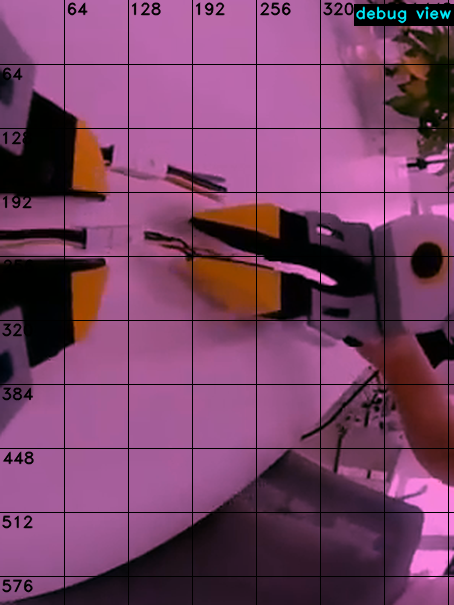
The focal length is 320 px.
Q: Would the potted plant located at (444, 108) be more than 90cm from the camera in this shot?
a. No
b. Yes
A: a. No
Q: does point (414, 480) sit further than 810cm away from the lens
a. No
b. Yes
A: a. No
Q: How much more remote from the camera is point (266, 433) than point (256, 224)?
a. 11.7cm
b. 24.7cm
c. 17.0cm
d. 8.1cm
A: a. 11.7cm
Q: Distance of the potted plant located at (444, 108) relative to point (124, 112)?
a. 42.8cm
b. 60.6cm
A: b. 60.6cm
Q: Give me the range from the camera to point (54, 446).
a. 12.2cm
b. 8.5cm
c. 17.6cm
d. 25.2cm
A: a. 12.2cm
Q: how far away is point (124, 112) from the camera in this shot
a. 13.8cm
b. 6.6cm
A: a. 13.8cm
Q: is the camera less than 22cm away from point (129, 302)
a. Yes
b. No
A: a. Yes
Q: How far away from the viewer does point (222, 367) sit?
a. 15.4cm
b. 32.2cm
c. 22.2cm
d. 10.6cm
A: c. 22.2cm
